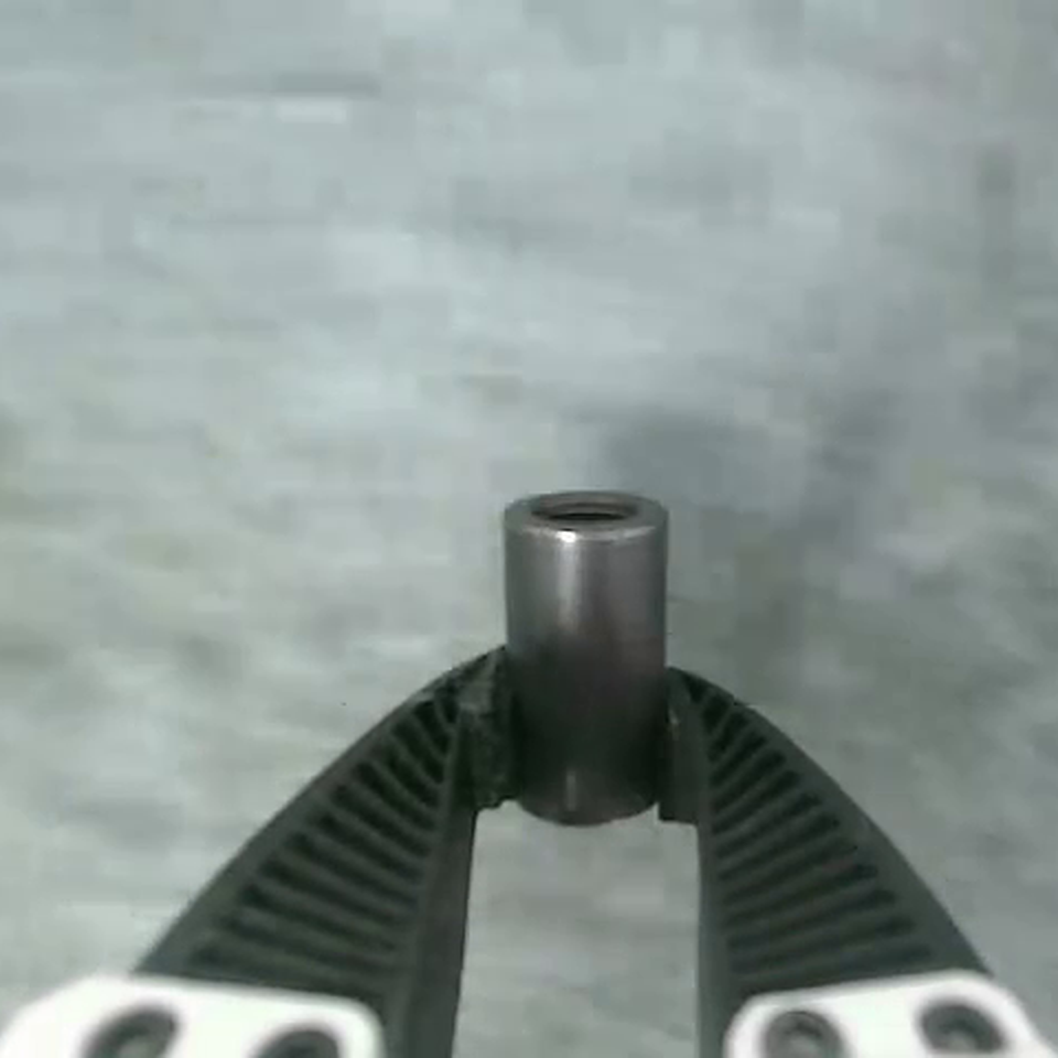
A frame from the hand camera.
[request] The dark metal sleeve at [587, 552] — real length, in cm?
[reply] around 3.7 cm
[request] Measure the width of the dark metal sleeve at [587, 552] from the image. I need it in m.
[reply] It measures about 0.018 m.
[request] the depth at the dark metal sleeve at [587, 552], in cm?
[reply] The camera is 10.7 cm from the dark metal sleeve at [587, 552].
